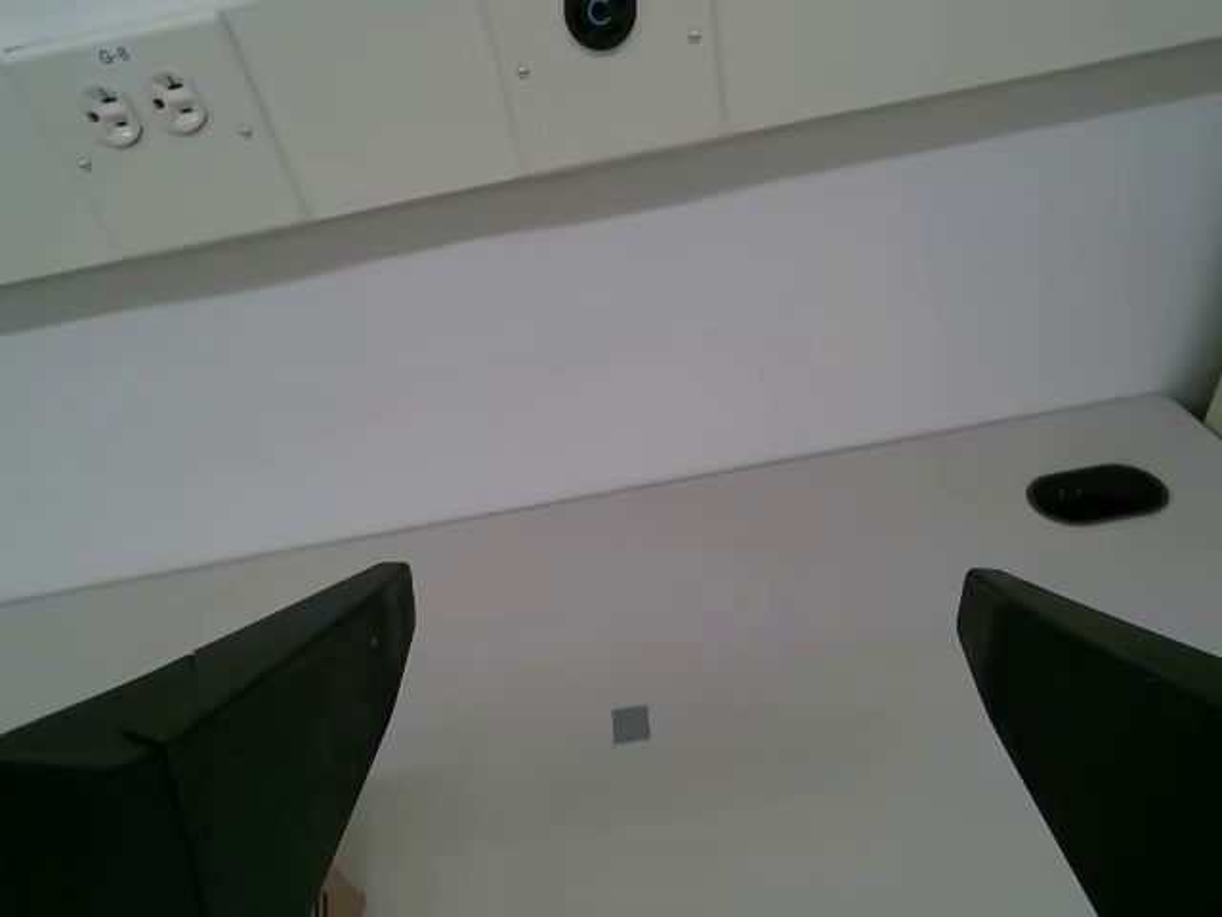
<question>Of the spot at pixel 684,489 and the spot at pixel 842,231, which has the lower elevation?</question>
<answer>It's the spot at pixel 684,489.</answer>
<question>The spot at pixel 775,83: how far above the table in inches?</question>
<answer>Its height is 13.0 in.</answer>
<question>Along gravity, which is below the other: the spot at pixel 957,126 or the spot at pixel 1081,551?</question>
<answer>The spot at pixel 1081,551 is lower.</answer>
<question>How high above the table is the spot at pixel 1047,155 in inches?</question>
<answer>Its height is 9.3 in.</answer>
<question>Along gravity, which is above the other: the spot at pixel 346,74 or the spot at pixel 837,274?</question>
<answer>It's the spot at pixel 346,74.</answer>
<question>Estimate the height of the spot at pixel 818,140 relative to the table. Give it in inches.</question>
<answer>It's 10.9 in up.</answer>
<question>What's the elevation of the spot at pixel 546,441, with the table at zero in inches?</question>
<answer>It's 2.8 in up.</answer>
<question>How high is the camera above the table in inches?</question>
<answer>It's 17.2 in up.</answer>
